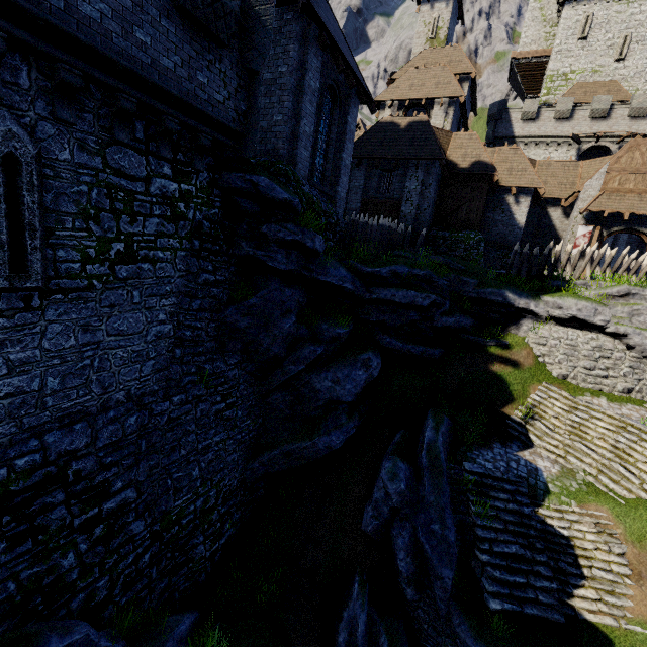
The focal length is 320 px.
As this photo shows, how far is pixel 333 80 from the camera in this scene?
1302cm

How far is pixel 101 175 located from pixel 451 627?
14.8m

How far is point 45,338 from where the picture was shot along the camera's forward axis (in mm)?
6270

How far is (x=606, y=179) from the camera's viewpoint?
21.2 meters

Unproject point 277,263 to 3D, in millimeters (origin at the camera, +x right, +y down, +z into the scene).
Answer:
(-1493, -1952, 10500)

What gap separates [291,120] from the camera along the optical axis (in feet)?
37.0

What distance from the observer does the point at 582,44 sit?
35.6 meters

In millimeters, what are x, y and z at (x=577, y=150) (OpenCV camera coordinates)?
(25985, -17719, 33062)

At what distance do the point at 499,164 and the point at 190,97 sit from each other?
2426 cm

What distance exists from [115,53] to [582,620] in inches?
686

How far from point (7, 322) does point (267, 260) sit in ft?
20.6

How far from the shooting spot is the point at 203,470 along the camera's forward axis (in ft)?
34.0

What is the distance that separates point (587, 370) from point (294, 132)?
17.3 metres

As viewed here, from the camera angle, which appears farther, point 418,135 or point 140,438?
point 418,135

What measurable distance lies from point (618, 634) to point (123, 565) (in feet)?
43.0

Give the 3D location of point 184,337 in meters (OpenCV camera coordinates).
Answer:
(-3.92, 0.38, 9.12)

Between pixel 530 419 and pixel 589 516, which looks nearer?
pixel 589 516

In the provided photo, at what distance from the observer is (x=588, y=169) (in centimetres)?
2430

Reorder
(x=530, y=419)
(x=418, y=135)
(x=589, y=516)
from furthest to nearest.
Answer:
(x=418, y=135), (x=530, y=419), (x=589, y=516)

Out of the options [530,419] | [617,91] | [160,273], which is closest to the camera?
[160,273]

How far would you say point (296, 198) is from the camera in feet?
33.5

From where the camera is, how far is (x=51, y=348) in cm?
639

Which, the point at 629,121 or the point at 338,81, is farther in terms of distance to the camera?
the point at 629,121
